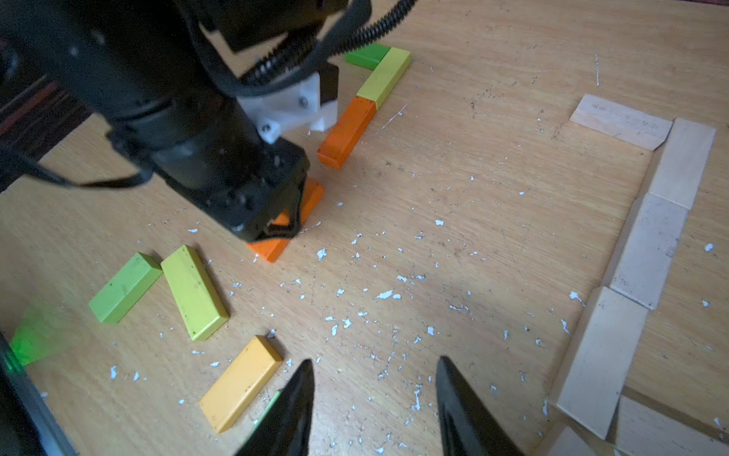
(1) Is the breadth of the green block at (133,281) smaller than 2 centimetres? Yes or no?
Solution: no
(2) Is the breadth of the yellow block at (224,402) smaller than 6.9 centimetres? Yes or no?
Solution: yes
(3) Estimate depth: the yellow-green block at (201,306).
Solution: 23.0 centimetres
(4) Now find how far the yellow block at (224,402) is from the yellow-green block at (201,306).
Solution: 7.9 centimetres
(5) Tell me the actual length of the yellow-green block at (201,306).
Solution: 8.8 centimetres
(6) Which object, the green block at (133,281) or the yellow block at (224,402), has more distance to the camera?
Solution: the green block
